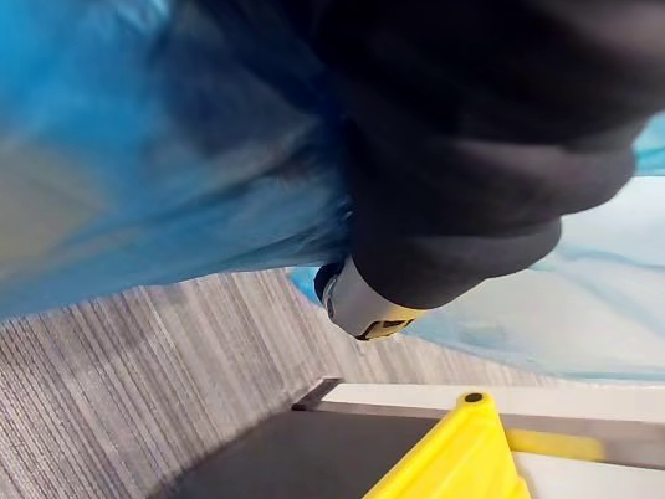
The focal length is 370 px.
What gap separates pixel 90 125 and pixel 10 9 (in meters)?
0.042

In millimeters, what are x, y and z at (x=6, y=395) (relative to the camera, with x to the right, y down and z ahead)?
(-410, 186, 505)

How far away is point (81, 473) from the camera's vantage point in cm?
52.5

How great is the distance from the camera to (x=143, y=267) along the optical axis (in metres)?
0.136

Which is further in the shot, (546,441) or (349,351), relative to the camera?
(349,351)

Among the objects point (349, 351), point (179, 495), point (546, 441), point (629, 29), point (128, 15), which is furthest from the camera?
point (349, 351)

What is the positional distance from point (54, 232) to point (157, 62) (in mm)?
61

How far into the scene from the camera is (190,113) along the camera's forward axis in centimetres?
9.3

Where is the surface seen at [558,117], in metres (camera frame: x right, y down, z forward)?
(0.038, -0.022, 0.061)

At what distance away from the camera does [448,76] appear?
0.197ft

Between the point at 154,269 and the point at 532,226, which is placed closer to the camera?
the point at 532,226

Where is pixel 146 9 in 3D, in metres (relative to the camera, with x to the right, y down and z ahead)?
(-0.030, -0.040, 0.067)

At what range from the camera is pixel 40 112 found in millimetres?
101

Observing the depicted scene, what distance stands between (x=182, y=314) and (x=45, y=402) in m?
0.201

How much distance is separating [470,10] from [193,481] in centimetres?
69.9

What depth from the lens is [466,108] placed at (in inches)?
2.52

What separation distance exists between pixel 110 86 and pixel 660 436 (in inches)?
18.71

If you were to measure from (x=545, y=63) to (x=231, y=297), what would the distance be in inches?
27.17

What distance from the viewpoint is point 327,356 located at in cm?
78.5

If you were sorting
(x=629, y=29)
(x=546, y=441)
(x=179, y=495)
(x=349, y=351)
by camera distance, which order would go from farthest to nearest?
1. (x=349, y=351)
2. (x=179, y=495)
3. (x=546, y=441)
4. (x=629, y=29)

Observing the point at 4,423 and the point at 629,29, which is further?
the point at 4,423

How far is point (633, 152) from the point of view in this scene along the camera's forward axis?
0.066 m

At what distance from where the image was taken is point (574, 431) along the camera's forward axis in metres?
0.369
